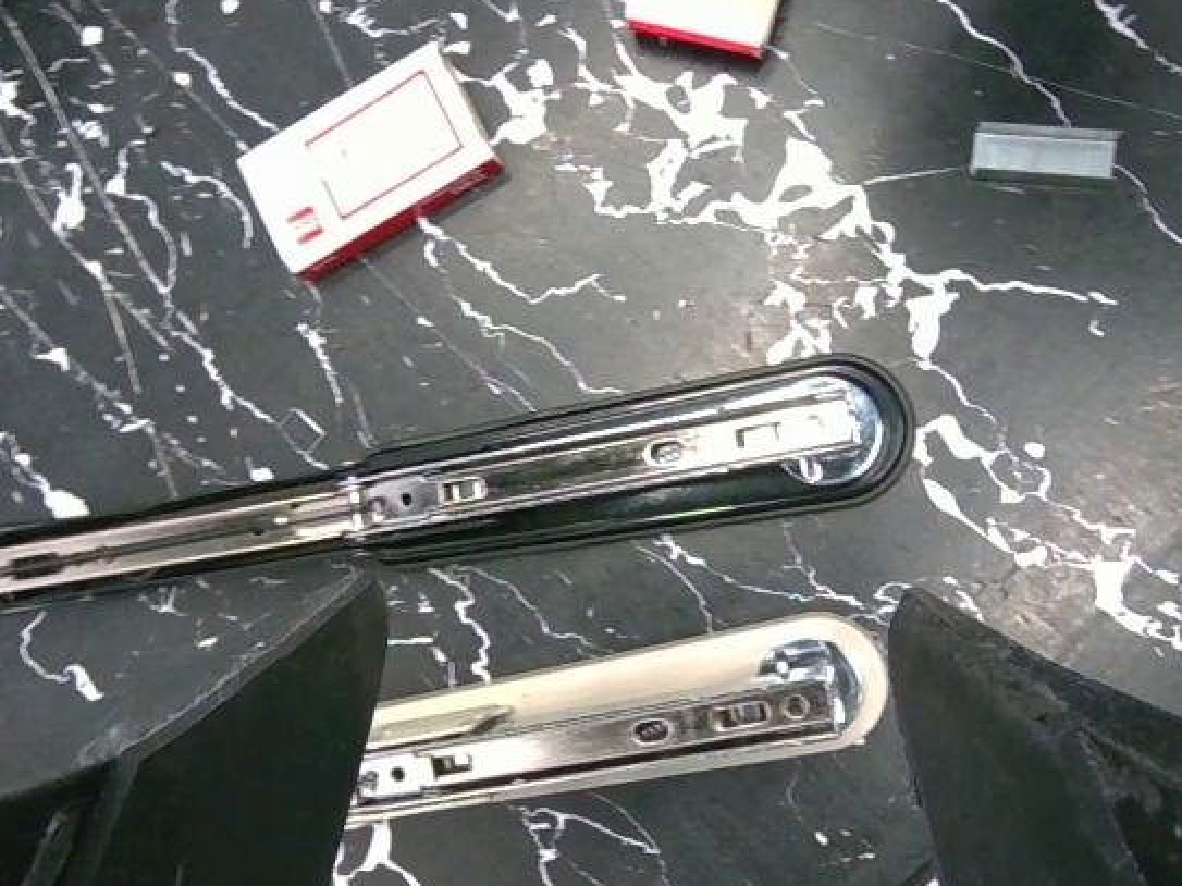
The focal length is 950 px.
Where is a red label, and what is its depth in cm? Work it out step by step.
Pixel: (371, 155)
Edges: (263, 222), (471, 103)
Span in the image = √((471 − 263)² + (222 − 103)²) = 240 px
Physical span ≈ 7.0 cm
Depth = focal length × physical span / span in the image = 950 × 7.0 / 240 = 27.7 cm
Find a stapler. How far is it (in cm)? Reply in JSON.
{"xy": [414, 488], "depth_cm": 25.0}
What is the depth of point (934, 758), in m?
0.125
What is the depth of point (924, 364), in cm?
25.4
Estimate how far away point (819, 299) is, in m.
0.258
